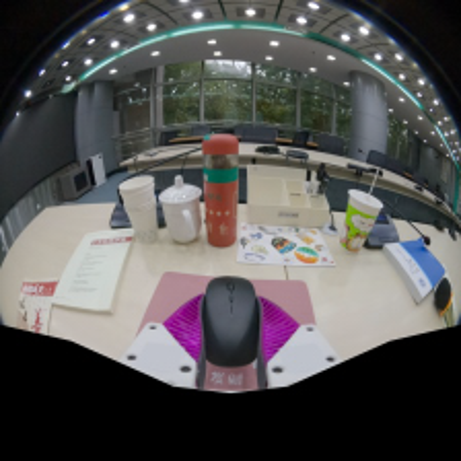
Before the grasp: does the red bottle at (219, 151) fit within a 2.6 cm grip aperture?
no
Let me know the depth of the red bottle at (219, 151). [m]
About 0.282 m.
